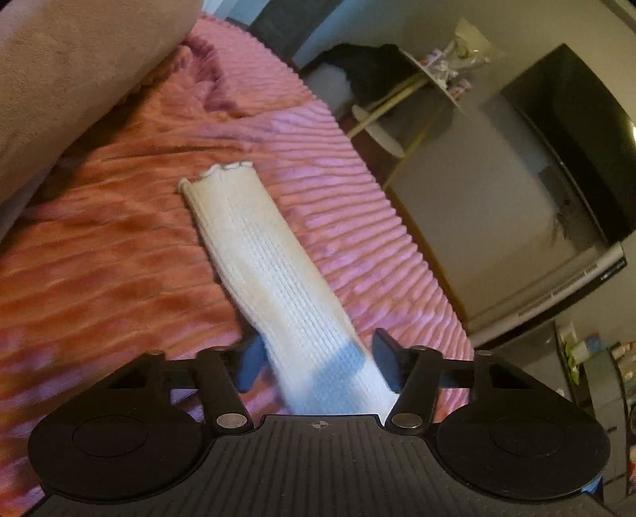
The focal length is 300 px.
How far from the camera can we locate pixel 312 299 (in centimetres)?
17.3

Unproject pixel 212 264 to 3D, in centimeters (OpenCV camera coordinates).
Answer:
(-6.1, -0.1, 16.0)

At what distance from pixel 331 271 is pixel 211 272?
0.316 ft

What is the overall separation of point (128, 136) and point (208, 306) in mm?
129

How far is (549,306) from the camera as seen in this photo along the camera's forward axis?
101.3 cm

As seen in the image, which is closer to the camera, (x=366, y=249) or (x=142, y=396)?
(x=142, y=396)

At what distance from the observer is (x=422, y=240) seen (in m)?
1.64

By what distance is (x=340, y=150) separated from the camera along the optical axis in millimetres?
341

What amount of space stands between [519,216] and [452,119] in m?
0.63

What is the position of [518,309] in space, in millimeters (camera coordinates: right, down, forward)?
(958, 209, 1226)

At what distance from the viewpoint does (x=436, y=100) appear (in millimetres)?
1361

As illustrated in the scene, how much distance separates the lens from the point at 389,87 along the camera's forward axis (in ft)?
4.35

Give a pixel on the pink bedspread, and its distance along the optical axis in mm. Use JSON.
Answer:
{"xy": [119, 238], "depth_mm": 130}

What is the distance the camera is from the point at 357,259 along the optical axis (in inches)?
10.08

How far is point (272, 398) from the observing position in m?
0.14

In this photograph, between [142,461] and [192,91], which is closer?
[142,461]

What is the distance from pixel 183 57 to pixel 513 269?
161.1cm

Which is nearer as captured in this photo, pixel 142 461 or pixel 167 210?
pixel 142 461
